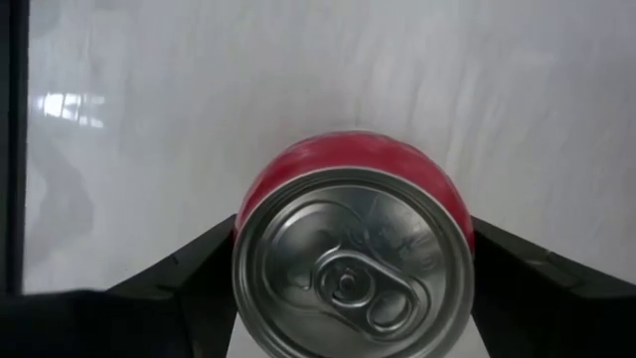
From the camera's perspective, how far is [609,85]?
179mm

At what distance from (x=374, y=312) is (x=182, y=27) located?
186 millimetres

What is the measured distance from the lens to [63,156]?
20.4cm

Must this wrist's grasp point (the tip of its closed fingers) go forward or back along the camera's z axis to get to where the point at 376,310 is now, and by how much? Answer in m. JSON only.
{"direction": "back", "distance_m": 0.033}

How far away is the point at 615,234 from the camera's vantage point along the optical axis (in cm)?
19.2

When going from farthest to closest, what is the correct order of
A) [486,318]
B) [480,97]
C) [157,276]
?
[480,97], [486,318], [157,276]

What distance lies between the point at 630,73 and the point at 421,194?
0.193m

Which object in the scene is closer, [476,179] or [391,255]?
[391,255]

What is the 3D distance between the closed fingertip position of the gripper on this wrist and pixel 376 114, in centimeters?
10.0

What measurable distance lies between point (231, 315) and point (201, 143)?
5.32 inches

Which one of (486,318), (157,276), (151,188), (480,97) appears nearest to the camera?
(157,276)

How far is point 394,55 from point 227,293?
0.512ft

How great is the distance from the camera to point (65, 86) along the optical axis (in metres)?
0.196

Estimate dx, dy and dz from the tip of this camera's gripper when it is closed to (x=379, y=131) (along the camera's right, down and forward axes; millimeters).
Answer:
(27, -46, 81)

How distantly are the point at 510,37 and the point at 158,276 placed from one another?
0.205m

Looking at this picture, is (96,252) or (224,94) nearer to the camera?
(224,94)

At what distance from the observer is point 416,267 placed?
7.5 cm

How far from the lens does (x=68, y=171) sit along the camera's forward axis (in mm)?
205

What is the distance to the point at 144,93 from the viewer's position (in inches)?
7.64

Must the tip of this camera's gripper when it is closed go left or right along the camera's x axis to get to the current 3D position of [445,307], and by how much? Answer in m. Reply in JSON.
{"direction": "right", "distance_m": 0.021}

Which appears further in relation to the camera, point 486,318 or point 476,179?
point 476,179

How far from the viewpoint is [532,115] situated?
0.602ft

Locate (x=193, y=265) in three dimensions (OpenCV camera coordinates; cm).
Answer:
(-2.6, 1.9, 6.9)

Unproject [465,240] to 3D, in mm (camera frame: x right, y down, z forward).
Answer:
(35, 14, 74)

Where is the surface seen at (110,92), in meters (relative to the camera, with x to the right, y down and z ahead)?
(-0.124, -0.052, 0.195)

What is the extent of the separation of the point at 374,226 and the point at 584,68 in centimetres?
18.6

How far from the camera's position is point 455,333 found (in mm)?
78
